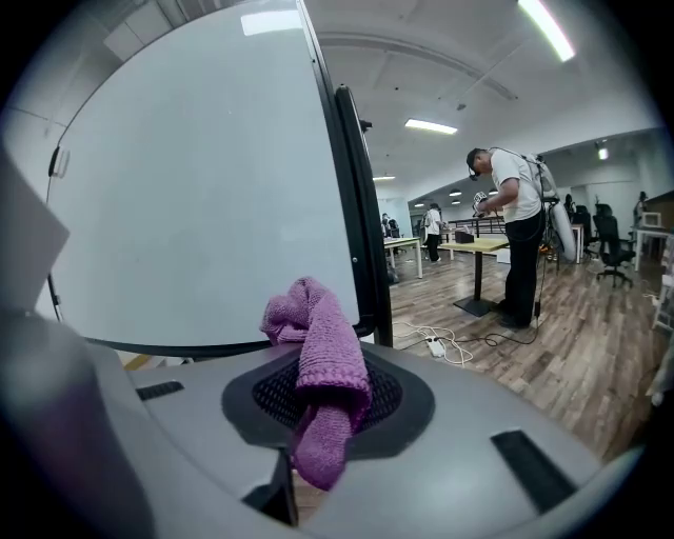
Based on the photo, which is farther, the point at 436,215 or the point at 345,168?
the point at 436,215

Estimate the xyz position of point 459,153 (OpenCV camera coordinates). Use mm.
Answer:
(3117, -2796, 2882)

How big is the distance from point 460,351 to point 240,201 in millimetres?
1453

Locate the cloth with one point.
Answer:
(321, 353)

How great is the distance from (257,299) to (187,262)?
110 millimetres

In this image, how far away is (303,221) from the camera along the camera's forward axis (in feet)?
0.591

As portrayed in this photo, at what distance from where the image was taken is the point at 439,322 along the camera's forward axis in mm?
1350

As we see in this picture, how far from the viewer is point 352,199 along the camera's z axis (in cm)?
18.1

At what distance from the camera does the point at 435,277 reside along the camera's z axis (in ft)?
8.484

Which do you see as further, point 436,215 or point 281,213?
point 436,215

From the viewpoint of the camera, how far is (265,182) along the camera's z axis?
0.550 ft

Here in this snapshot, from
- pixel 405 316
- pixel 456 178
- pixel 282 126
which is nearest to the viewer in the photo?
pixel 282 126

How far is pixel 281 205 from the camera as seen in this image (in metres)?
0.174

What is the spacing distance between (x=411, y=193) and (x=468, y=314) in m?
4.233

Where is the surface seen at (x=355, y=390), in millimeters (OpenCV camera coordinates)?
(9, 59, 63)

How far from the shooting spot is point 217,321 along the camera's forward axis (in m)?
0.181

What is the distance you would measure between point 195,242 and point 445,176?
209.89 inches

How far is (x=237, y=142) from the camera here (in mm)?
154
